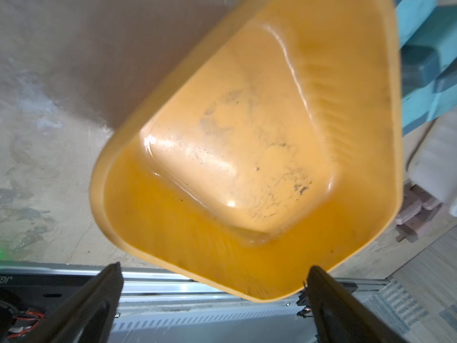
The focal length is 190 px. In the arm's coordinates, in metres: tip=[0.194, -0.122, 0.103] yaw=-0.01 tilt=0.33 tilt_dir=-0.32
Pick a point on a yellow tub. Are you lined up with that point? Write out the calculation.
Yellow tub: pixel (246, 179)
Spot straight below the gripper: (187, 174)
Offset right in the picture ≈ 0.056 m
Offset up in the picture ≈ -0.015 m
Picture right, in the arm's axes = (cos(yaw), sin(yaw)) = (cos(-0.01), sin(-0.01)) = (1.000, -0.010)
Picture up, in the arm's axes = (-sin(yaw), cos(yaw)) = (0.010, 1.000)
Move = offset right × picture right + offset up × picture up = 0.056 × (1.000, -0.010) + (-0.015) × (0.010, 1.000) = (0.056, -0.016) m
Goal = tip + move = (0.194, -0.122) + (0.056, -0.016) = (0.250, -0.138) m
Distance to move = √(0.056² + (-0.016)²) = 0.058 m
Lined up (within 0.02 m)? 0.058 ≥ 0.02, so no
